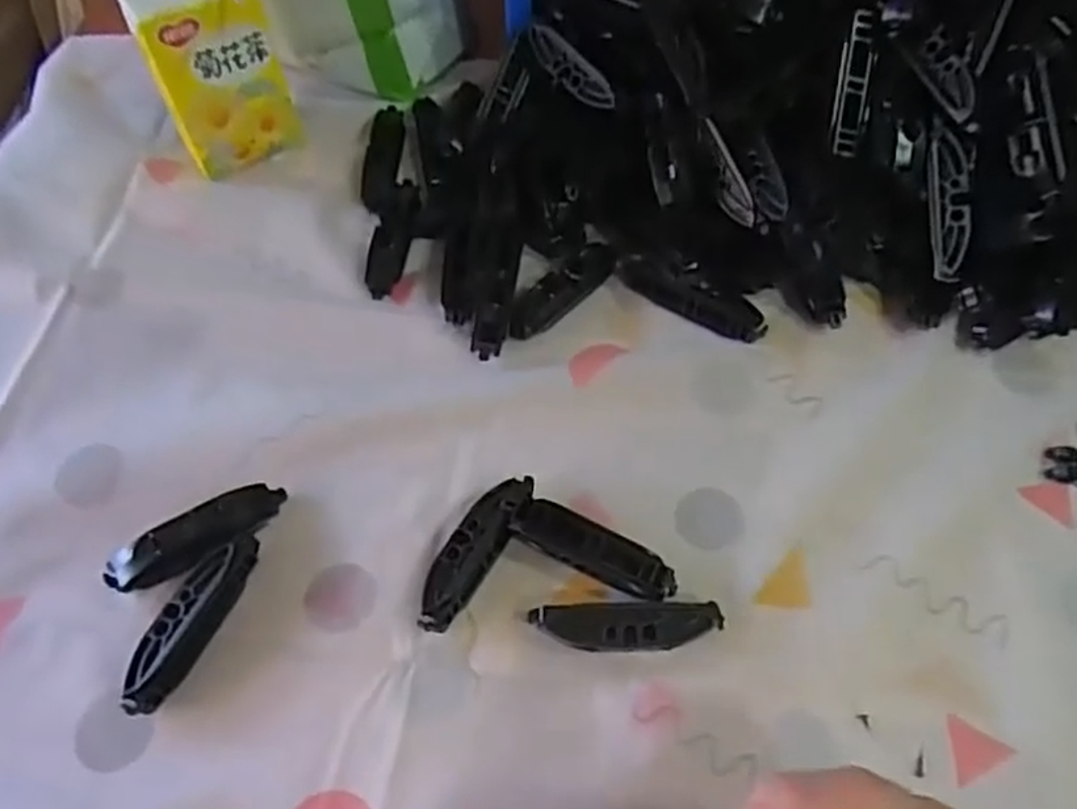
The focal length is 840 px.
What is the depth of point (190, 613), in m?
0.362
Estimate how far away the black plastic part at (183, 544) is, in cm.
38.8
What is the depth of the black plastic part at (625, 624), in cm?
36.1
